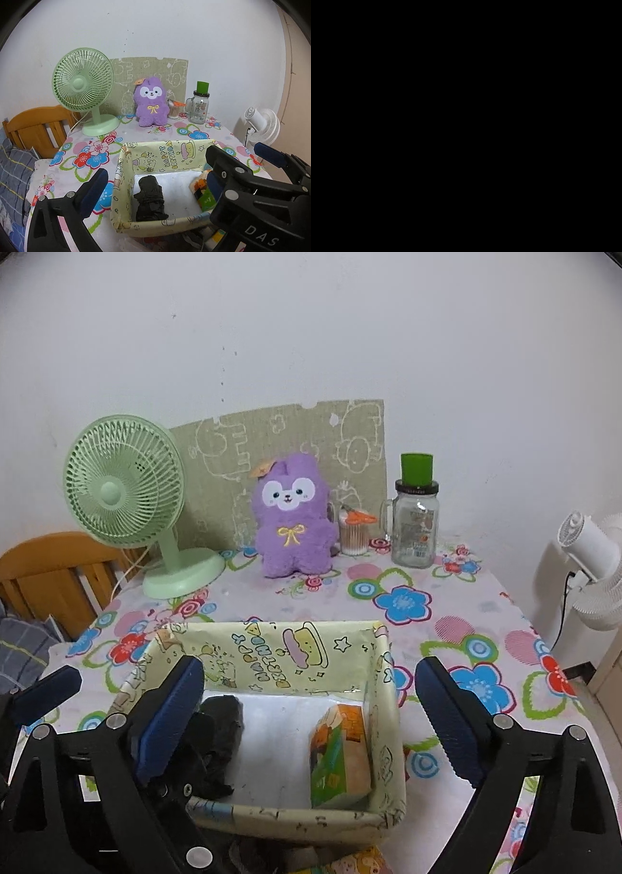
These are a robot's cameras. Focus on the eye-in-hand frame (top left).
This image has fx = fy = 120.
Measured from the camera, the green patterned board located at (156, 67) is 485 millimeters away.
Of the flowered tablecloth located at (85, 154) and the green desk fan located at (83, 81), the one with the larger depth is the flowered tablecloth.
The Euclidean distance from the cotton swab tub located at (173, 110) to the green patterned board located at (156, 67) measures 220 millimeters.
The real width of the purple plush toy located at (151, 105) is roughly 124 millimeters.
